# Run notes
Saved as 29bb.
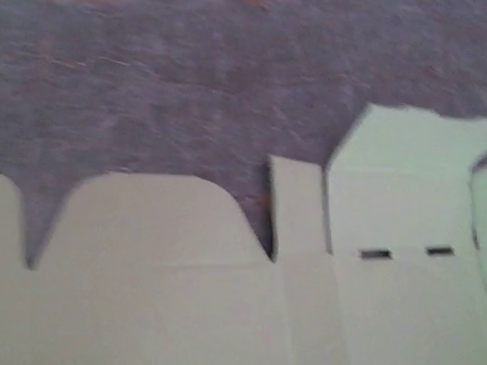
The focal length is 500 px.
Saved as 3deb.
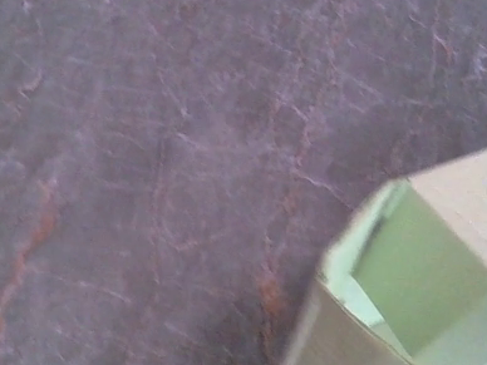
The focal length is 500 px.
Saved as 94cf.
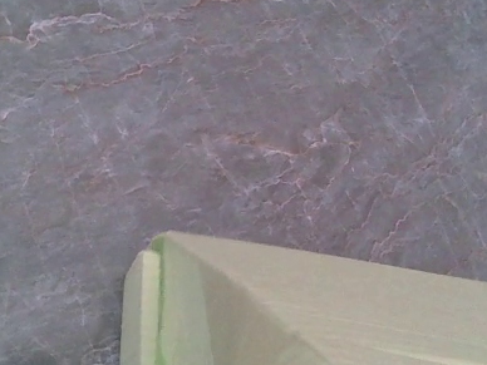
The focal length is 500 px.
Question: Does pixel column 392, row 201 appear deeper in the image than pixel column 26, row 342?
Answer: yes

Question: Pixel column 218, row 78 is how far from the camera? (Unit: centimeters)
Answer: 23.7 centimetres

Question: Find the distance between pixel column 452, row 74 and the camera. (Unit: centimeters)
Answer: 31.3 centimetres

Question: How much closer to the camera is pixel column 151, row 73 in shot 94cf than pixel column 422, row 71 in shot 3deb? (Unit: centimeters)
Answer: 7.3 centimetres

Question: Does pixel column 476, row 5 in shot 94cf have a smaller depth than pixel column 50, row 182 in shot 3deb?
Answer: no

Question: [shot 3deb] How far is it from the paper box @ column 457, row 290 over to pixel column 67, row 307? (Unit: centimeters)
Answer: 13.9 centimetres

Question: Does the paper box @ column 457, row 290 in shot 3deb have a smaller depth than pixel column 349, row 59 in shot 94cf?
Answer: yes

